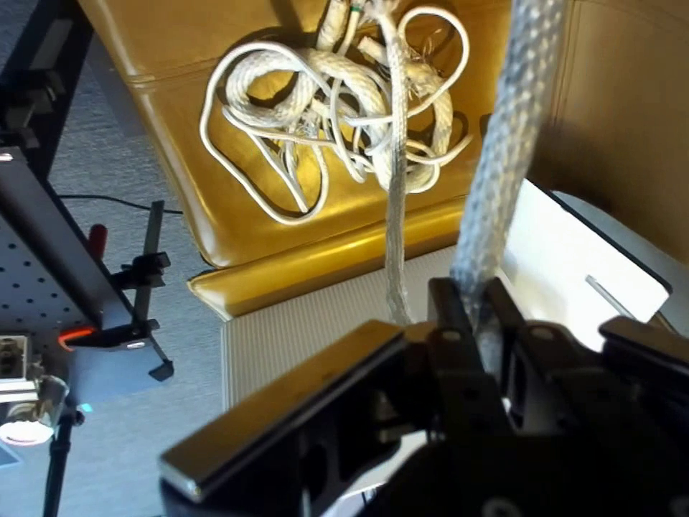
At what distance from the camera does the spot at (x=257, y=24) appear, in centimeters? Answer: 43.8 centimeters.
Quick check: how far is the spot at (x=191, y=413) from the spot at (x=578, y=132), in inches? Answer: 83.0 inches.
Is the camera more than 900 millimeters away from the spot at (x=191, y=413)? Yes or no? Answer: Yes.
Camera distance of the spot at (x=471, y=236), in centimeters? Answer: 15.6 centimeters.
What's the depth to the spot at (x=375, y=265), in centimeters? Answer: 66.3 centimeters.
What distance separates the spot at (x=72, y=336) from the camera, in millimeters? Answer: 619 millimeters.
